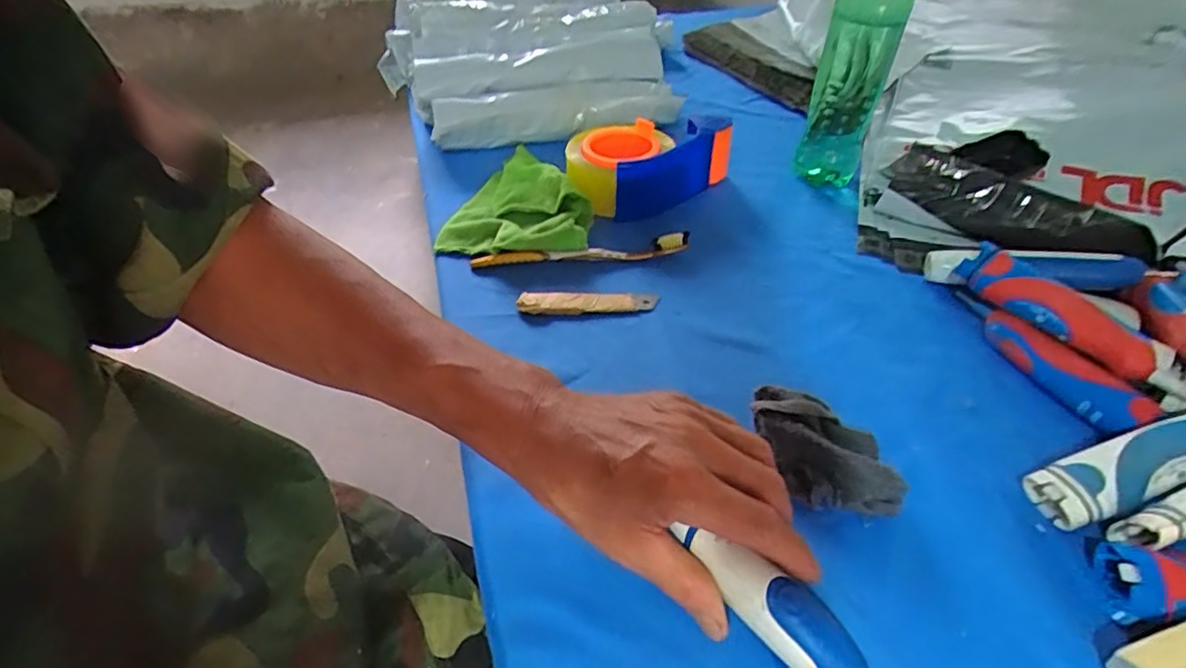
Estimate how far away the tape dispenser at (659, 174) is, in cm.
59.0
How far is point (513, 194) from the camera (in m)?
0.563
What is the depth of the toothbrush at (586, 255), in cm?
51.2
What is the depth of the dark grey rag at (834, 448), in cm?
34.9
